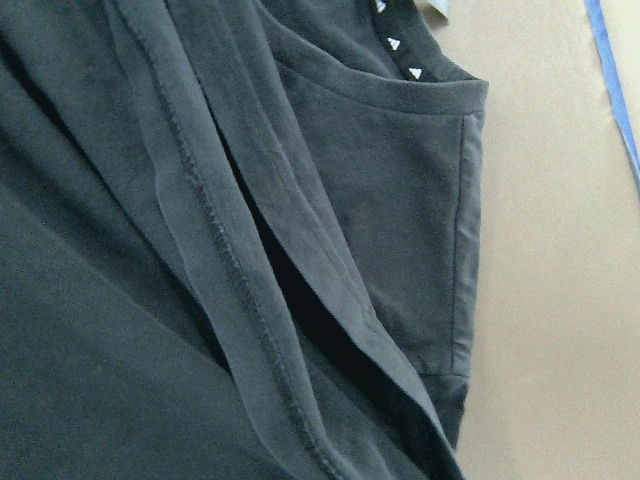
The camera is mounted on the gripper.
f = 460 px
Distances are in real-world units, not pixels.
[request] I'm wondering how far the point at <500, 102> is from the point at <479, 38>.
[reply] approximately 1.4 in
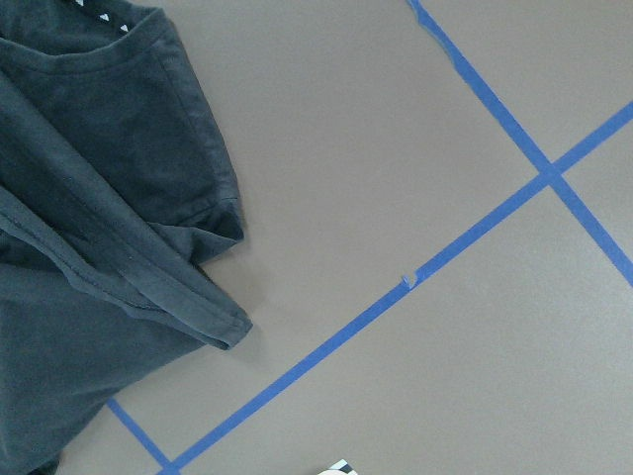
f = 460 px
[request] I'm wondering how far the point at <307, 17> is from the point at <288, 60>.
[reply] approximately 1.3 in
